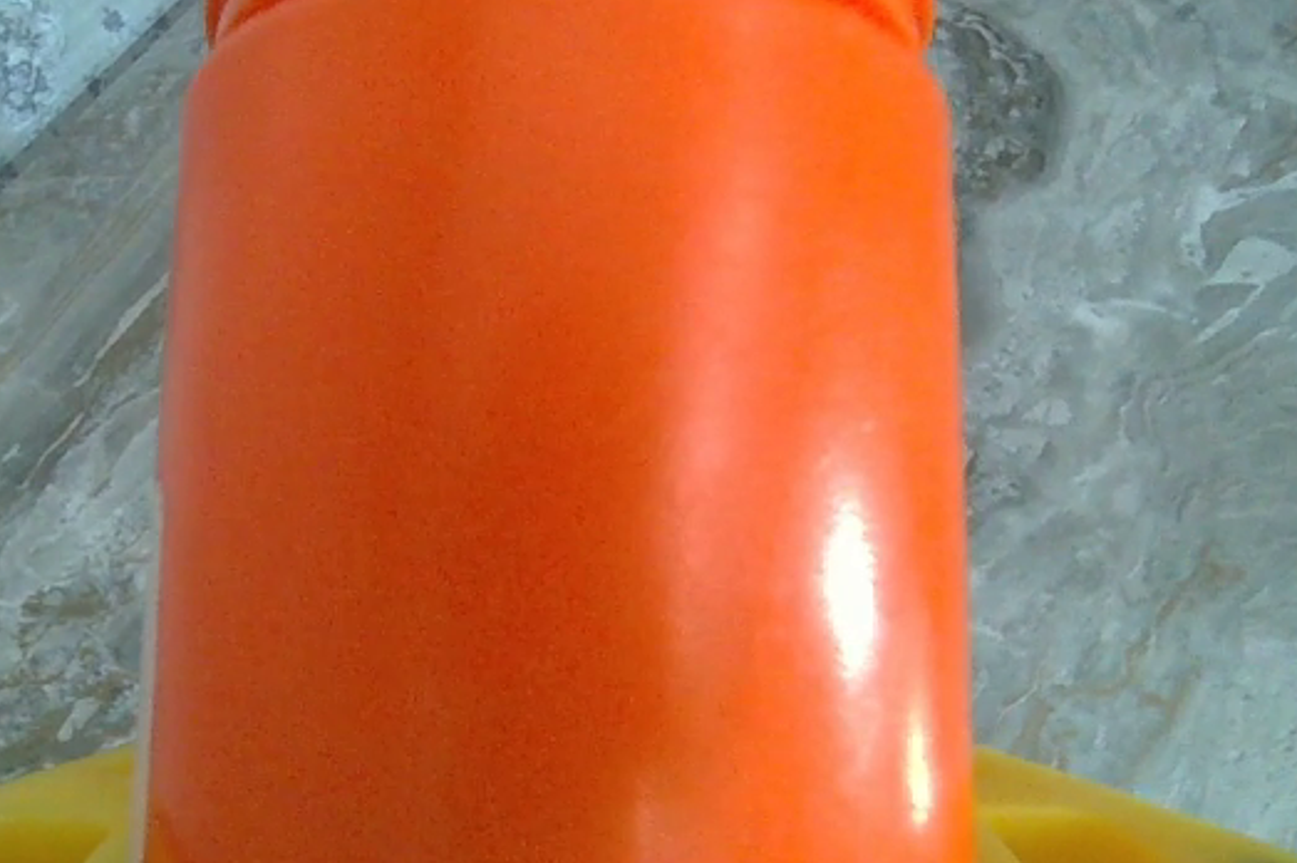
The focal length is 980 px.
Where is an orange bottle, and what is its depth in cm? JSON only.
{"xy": [554, 432], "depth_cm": 5.2}
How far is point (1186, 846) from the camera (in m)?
0.064
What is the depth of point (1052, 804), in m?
0.069
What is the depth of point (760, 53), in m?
0.056
